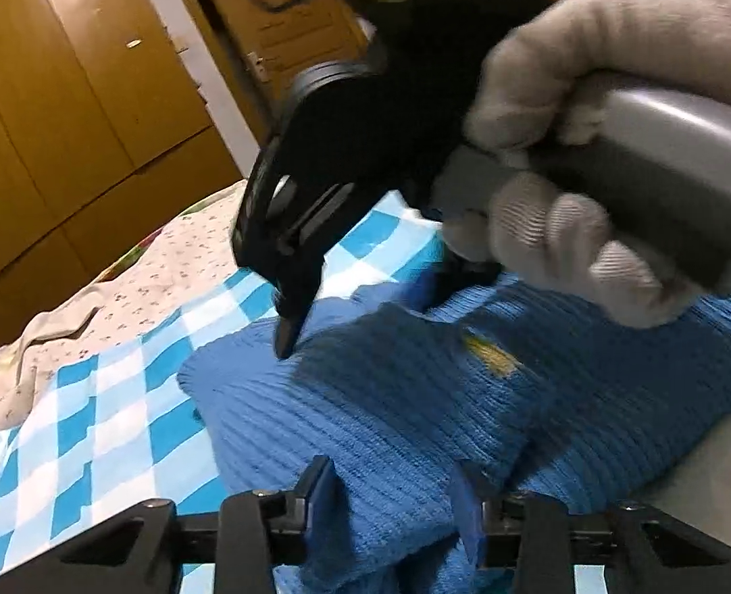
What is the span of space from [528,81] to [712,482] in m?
0.14

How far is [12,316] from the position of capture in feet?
6.16

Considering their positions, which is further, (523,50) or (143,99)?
(143,99)

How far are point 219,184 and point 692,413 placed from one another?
232.1 centimetres

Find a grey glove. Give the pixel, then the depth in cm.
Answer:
(548, 69), 11.1 cm

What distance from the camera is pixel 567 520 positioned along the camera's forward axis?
0.08 metres

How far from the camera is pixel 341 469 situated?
0.479ft

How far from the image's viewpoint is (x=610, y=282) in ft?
0.37

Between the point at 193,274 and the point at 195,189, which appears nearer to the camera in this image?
the point at 193,274

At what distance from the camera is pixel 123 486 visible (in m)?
0.29

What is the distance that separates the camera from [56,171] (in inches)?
73.18

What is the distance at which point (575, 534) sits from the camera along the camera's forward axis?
0.272 feet

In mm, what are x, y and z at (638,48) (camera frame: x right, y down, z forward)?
(62, -61, 96)

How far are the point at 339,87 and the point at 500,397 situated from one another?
111 mm

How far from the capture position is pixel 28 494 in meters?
0.34

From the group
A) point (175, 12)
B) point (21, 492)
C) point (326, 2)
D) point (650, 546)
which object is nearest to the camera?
point (650, 546)

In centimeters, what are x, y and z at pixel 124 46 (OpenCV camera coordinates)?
(-108.6, -114.8, 188.2)

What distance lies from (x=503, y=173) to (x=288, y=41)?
287.9cm
